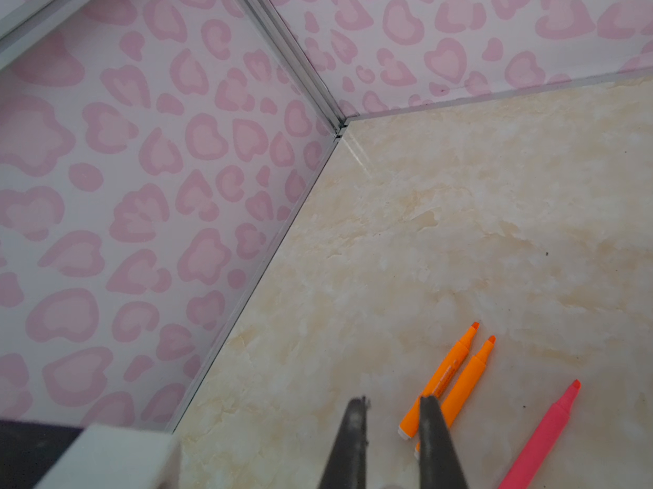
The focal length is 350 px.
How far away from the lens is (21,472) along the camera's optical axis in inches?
3.18

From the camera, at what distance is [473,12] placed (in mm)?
456

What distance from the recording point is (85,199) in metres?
0.530

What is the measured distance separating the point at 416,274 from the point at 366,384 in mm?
131

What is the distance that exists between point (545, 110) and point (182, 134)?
0.548 metres

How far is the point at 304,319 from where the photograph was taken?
0.503 metres

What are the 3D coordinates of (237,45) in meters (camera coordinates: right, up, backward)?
(-0.152, 0.329, -0.637)

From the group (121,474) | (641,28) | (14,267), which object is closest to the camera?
(121,474)

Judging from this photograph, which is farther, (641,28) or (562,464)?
(641,28)

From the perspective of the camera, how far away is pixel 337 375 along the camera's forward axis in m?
0.424

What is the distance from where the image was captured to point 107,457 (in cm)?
8.7

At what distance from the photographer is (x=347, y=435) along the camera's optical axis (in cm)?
8.1

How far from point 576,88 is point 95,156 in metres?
0.657

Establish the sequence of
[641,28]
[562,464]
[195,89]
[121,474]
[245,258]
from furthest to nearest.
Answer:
1. [245,258]
2. [195,89]
3. [641,28]
4. [562,464]
5. [121,474]

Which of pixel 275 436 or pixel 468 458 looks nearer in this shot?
pixel 468 458

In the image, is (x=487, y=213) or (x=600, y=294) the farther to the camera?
(x=487, y=213)

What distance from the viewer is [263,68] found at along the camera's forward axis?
673 mm

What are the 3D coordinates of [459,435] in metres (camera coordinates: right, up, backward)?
(0.121, -0.160, -0.312)

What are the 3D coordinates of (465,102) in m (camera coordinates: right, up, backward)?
(0.235, 0.226, -0.551)

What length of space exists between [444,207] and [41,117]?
51.2 cm

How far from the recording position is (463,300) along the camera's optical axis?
371 millimetres

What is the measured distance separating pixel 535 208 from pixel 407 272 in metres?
0.168

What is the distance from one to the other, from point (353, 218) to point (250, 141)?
0.259 m
